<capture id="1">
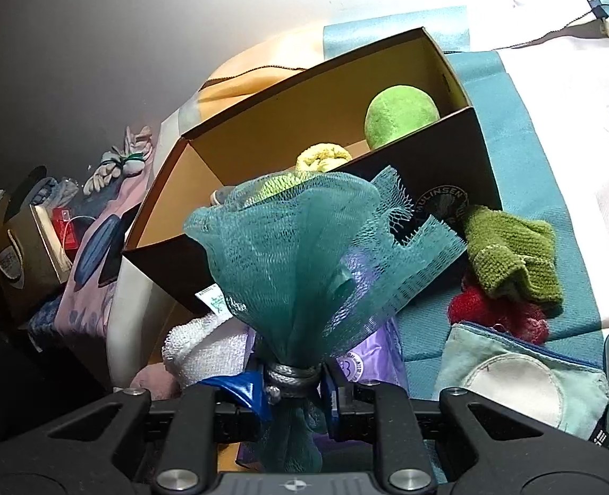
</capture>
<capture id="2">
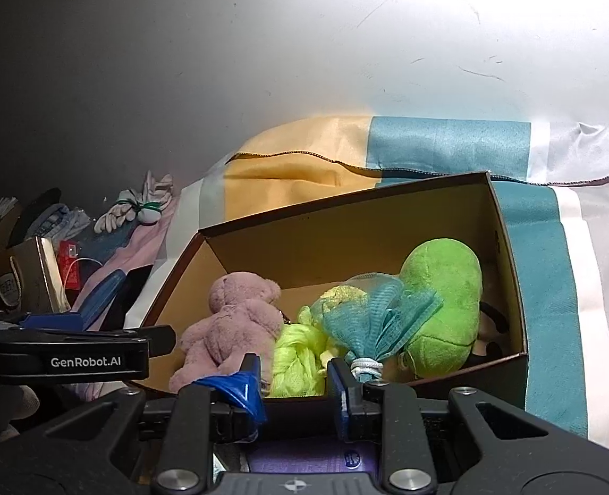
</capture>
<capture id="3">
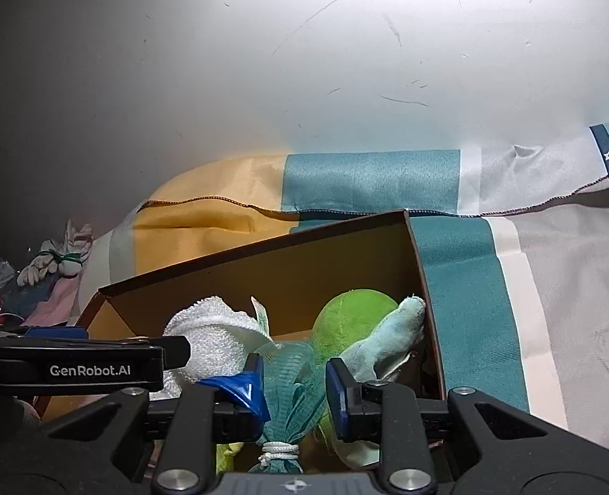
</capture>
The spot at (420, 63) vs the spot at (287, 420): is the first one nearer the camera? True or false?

false

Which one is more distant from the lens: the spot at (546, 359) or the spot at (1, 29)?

the spot at (1, 29)

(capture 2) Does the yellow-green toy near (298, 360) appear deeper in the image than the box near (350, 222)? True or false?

false

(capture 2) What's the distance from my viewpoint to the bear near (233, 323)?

333 mm

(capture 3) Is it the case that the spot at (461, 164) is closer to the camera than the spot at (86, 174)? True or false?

true

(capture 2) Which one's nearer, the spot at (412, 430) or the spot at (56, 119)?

the spot at (412, 430)

